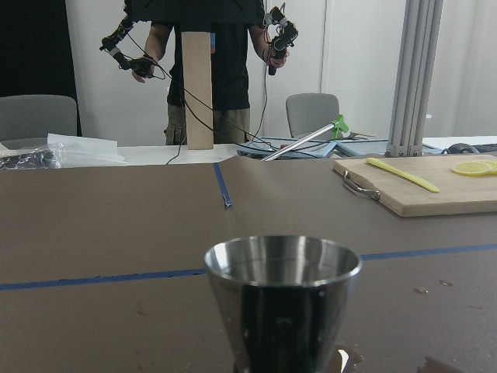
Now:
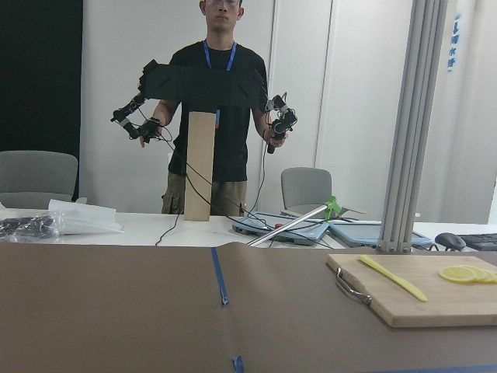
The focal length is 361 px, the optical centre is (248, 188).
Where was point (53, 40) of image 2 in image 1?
out of view
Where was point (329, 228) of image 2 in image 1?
[337, 146]
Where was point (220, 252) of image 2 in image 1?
[223, 165]
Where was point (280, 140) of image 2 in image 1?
[281, 59]
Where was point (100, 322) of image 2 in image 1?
[101, 227]
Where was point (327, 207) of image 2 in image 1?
[334, 125]
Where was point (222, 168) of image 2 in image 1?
[223, 95]
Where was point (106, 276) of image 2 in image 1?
[106, 191]
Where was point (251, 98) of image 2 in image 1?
[246, 11]
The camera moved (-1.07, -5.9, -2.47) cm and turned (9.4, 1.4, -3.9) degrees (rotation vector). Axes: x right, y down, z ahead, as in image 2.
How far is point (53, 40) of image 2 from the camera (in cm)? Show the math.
In image 1: out of view, so can't triangulate
Estimated depth ≈ 226.7 cm
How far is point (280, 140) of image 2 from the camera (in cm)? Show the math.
In image 1: (281, 59)
Lens distortion: small
Without the rotation = (281, 59) rotated by (-9.4, -1.4, 3.9) degrees = (277, 125)
Parallax in y = 125 - 140 = -15 px
Pixels from centre = 125 - 188 = -63 px
Depth = (focal length × move down - pixels from centre × move ahead) / parallax = (361 × (-5.9) - (-63) × (-2.47)) / (-15) = (-2129.9 - 155.61) / (-15) = -2285.51 / (-15) = 152.4 cm
